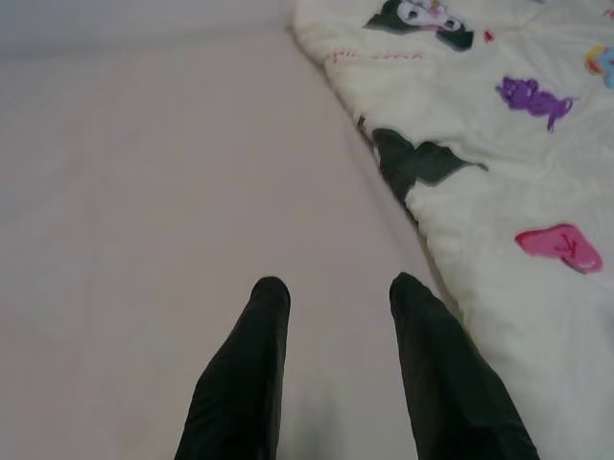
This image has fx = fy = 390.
**Looking at this photo, what's the depth of the spot at pixel 593,282? [mm]**
344mm.

**Looking at this photo, what's the depth of the spot at pixel 251,304? [mm]**
90mm.

**Looking at this photo, what's the depth of the spot at pixel 361,92? [mm]**
561mm.

**Looking at this photo, what's the depth of the spot at pixel 239,218? [mm]**
478mm.

**Looking at this photo, what's the depth of the spot at pixel 394,99? [mm]**
529mm.

